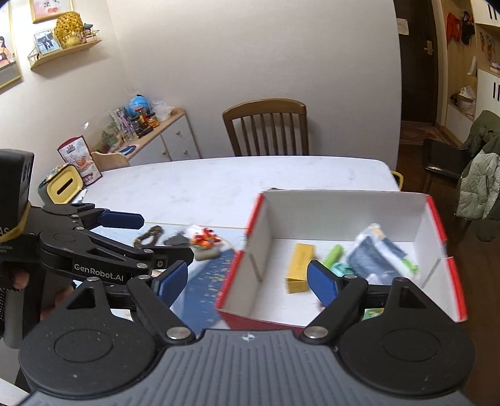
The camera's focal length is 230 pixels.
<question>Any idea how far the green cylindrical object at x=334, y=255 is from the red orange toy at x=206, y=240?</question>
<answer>about 22.9 centimetres</answer>
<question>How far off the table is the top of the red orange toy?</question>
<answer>about 4.1 centimetres</answer>
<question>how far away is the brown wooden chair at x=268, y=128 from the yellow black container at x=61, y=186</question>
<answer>about 107.1 centimetres</answer>
